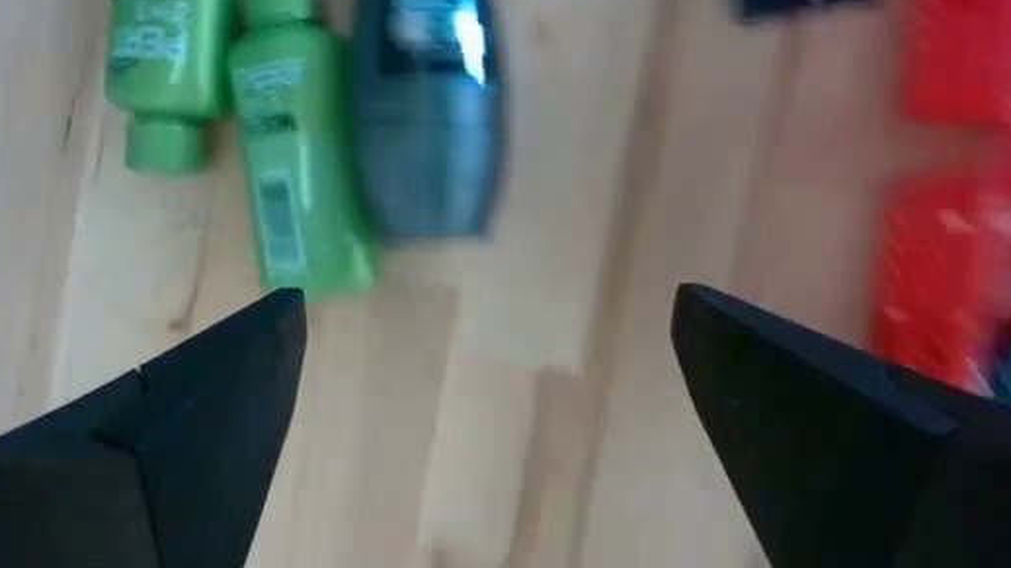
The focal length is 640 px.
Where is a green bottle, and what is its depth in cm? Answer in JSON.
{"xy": [319, 248], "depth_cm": 18.8}
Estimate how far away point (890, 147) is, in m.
0.202
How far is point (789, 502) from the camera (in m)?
0.079
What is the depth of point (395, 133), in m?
0.174
